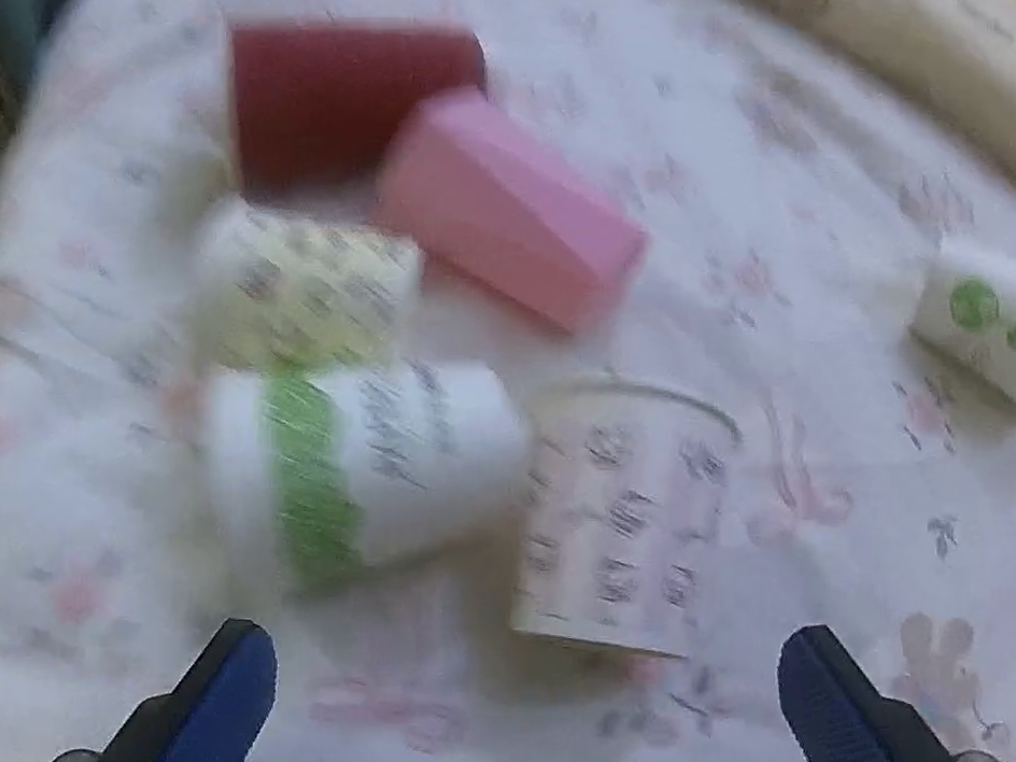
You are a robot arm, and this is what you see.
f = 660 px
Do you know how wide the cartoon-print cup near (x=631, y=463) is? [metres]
~0.053 m

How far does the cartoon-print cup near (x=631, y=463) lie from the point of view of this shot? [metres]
~0.173 m

